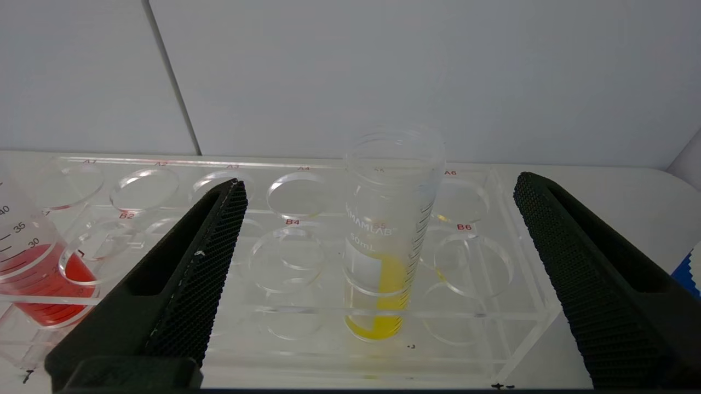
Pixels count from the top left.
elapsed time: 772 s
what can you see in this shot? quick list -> Two plastic tubes with coloured liquid, a clear rack with round holes, black gripper fingers, a white surface and a pale wall.
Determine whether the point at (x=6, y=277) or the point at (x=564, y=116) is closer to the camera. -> the point at (x=6, y=277)
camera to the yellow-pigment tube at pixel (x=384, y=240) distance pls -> roughly 11.4 centimetres
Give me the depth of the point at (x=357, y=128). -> roughly 28.4 centimetres
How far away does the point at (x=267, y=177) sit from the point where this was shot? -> roughly 25.2 centimetres
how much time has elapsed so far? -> 772 s have elapsed.
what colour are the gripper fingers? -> Black
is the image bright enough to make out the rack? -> Yes, clear enough
